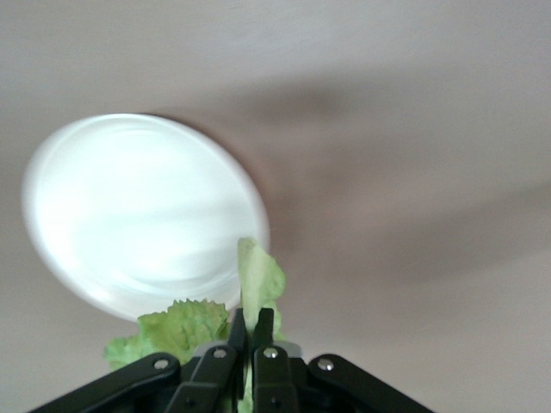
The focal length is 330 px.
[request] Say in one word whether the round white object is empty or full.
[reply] Empty
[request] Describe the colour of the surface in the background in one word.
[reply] Grey
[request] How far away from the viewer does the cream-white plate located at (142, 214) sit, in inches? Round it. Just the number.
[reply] 12
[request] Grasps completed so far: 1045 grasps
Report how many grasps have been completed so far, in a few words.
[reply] 1045 grasps
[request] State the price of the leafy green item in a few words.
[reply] Can't tell from the photo.
